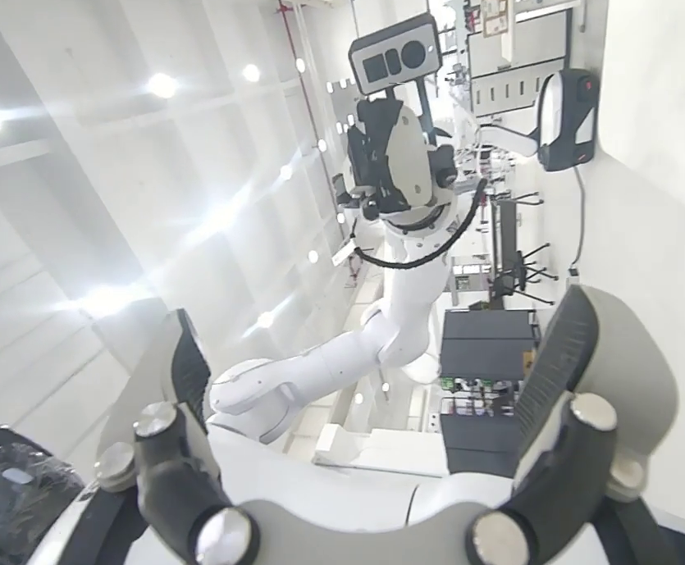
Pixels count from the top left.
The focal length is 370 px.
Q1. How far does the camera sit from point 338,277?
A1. 8.095 meters

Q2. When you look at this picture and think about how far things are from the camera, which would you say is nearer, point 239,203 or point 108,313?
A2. point 108,313

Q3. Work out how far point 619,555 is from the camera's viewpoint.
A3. 0.073 meters

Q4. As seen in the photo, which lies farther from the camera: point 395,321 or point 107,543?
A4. point 395,321

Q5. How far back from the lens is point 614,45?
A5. 0.482 meters

